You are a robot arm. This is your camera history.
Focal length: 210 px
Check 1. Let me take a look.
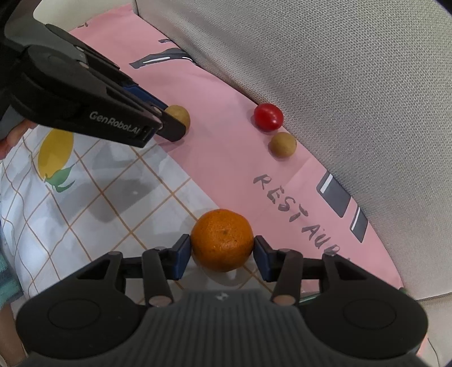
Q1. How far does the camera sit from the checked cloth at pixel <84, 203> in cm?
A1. 16.4 cm.

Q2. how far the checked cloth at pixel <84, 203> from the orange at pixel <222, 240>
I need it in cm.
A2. 13.4 cm.

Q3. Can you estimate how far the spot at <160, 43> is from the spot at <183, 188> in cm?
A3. 22.8 cm.

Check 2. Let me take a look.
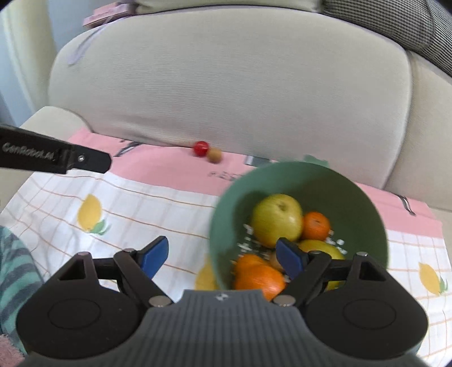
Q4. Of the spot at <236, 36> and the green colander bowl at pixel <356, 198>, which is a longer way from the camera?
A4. The spot at <236, 36>.

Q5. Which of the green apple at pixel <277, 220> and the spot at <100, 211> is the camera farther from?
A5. The spot at <100, 211>.

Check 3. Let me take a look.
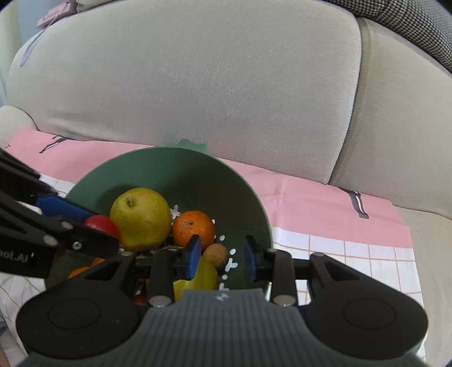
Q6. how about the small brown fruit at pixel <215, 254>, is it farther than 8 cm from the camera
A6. Yes.

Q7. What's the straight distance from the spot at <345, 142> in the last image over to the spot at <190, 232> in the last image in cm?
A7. 25.7 cm.

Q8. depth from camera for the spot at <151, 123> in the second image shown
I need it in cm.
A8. 41.6 cm.

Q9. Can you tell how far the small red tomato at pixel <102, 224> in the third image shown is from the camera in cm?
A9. 13.1 cm.

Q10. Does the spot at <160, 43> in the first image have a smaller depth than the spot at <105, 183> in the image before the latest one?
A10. Yes.

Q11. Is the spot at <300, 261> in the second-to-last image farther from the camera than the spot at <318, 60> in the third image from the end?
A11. No.

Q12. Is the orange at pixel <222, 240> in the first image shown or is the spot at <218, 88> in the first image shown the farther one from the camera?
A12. The spot at <218, 88> in the first image shown.

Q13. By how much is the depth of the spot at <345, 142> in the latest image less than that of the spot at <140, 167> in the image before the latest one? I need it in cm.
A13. 8.7 cm.

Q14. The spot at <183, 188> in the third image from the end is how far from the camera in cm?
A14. 17.9 cm.

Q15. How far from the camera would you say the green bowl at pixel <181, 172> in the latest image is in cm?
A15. 21.1 cm.

